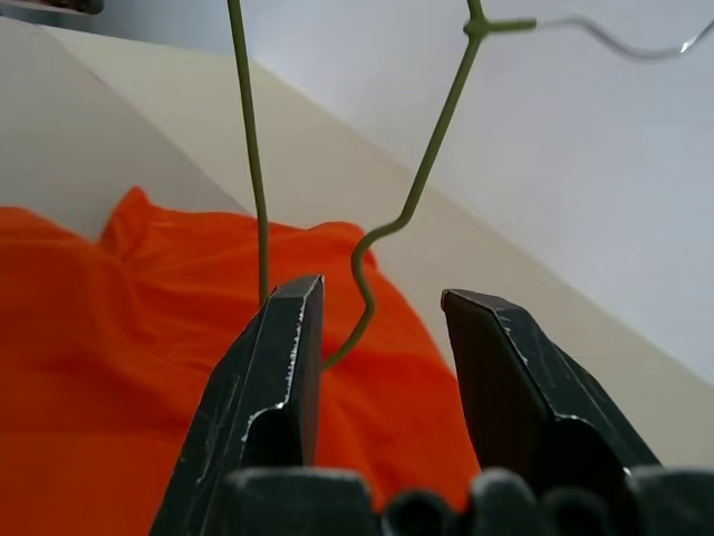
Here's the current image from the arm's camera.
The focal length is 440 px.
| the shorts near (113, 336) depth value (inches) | 10 |
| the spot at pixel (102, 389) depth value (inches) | 9 |
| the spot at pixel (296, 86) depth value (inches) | 31 |
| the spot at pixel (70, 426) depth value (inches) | 8 |
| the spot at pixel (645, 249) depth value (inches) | 22 |
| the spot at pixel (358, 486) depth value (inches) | 2 |
